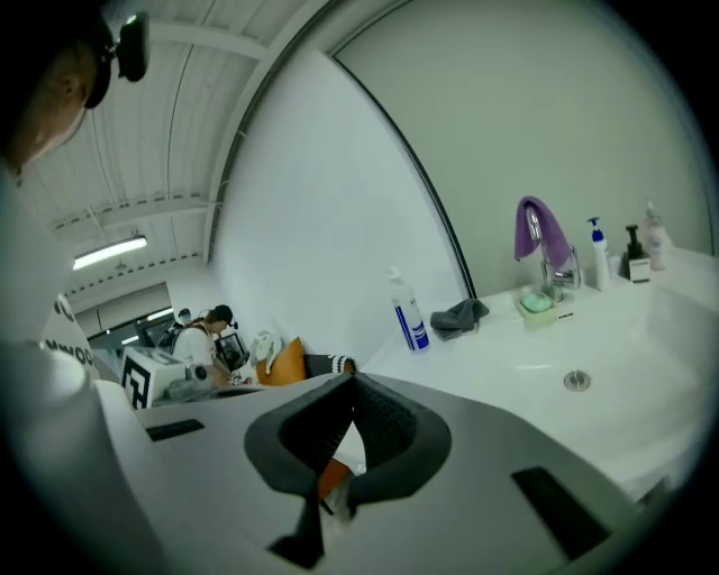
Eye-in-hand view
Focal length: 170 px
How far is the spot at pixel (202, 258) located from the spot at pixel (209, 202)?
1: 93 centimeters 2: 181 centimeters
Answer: 2
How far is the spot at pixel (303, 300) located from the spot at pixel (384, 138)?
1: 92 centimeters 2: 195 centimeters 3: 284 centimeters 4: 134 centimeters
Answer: 1
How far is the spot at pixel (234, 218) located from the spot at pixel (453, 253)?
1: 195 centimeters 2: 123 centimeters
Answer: 1
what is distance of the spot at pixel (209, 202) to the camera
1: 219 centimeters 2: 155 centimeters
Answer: 2
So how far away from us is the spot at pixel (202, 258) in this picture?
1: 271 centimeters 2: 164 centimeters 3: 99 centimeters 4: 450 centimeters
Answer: 1
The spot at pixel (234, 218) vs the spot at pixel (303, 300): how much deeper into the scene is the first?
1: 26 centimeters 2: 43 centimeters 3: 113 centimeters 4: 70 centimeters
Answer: 2
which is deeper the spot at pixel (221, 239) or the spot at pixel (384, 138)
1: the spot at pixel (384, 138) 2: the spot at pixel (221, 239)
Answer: 2
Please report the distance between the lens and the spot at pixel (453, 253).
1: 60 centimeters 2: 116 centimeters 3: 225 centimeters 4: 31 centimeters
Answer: 1
